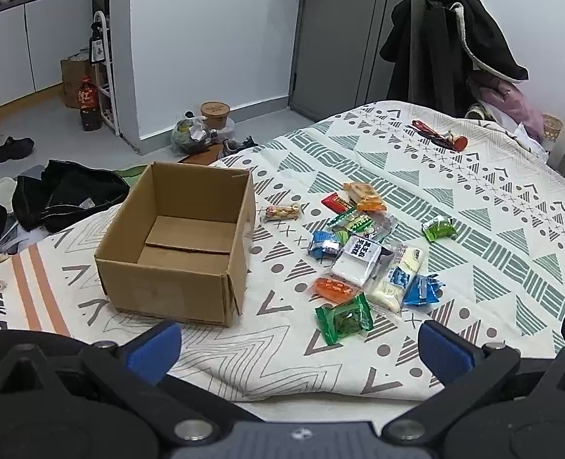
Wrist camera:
Q: Find the depth of point (425, 54).
A: about 945 mm
Q: Not the pixel distance, the real one: how far is point (214, 317) from point (130, 224)?
A: about 168 mm
Q: i need the depth for point (214, 317)
A: about 392 mm
Q: Work out which of point (462, 326) and point (99, 28) is closer to the camera.
A: point (462, 326)
